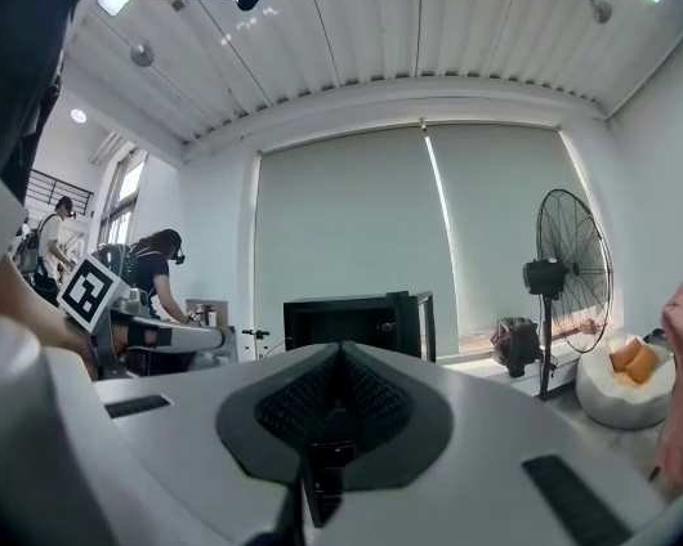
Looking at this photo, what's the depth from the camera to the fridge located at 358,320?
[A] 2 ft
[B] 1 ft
[A]
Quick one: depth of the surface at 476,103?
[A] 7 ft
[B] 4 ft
[B]
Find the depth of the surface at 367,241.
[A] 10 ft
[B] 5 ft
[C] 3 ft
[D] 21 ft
[B]
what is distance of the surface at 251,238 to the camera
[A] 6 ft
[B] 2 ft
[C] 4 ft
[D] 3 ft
[A]
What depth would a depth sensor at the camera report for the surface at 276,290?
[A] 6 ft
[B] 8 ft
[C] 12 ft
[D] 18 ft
[A]
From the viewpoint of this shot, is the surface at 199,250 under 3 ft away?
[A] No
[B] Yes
[A]
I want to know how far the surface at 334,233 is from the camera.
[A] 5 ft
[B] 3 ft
[A]
